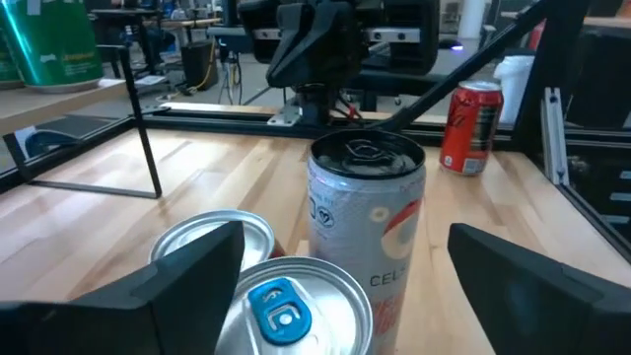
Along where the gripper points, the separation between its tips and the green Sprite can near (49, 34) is 193 millimeters.
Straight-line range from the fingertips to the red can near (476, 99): 372 millimeters.
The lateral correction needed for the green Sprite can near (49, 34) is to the left.
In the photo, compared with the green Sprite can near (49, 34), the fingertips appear lower.
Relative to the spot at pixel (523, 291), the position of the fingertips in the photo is higher.
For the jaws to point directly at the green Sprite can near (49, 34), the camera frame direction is up.
